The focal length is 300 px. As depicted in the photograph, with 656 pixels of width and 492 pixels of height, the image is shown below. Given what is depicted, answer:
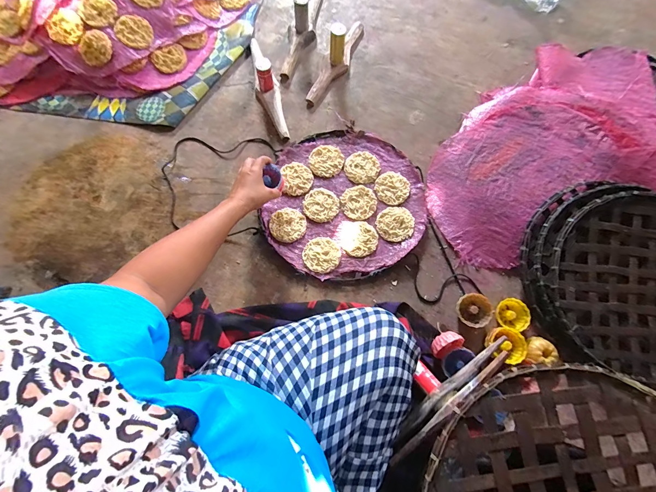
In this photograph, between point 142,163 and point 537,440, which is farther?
point 142,163

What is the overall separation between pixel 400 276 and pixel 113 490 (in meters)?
0.55

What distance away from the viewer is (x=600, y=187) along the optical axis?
61.4 cm

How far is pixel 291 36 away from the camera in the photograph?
30.46 inches

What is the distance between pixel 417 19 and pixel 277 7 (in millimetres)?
379

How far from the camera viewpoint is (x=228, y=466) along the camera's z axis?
21.4 centimetres

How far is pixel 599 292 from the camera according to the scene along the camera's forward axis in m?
0.58

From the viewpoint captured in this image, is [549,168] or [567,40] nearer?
[549,168]

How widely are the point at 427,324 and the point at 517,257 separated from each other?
0.771 feet

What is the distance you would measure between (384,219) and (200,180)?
0.42 meters

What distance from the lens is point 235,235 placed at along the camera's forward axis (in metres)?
0.64

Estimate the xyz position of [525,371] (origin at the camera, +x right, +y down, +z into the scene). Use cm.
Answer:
(24.8, 15.8, 38.2)

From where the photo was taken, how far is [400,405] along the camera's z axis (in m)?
0.46

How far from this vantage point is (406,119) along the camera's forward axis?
73.4 cm

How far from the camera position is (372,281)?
0.63 metres

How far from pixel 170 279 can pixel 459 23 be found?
94.5 centimetres

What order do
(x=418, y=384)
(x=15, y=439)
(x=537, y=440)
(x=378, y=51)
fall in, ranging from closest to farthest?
(x=15, y=439) → (x=537, y=440) → (x=418, y=384) → (x=378, y=51)

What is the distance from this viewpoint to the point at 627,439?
14.42 inches

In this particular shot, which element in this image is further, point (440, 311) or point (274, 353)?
point (440, 311)

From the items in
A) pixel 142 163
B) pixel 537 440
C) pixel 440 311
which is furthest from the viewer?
pixel 142 163

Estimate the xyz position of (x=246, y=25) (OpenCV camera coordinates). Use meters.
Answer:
(-0.210, -0.570, 0.786)

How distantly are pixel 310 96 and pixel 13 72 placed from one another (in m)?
0.71

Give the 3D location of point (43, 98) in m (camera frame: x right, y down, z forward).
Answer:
(-0.671, -0.348, 0.716)
